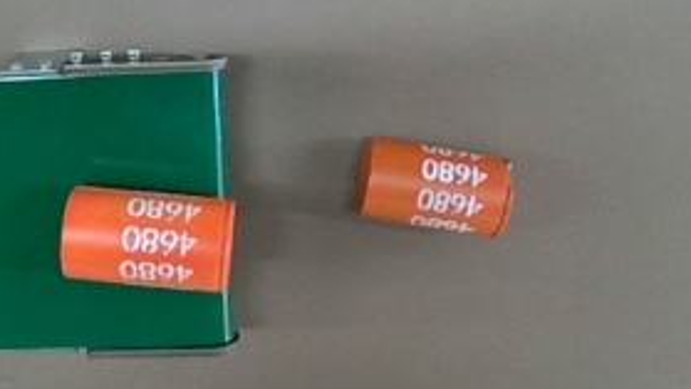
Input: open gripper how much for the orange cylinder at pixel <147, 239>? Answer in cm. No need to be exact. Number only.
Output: 5
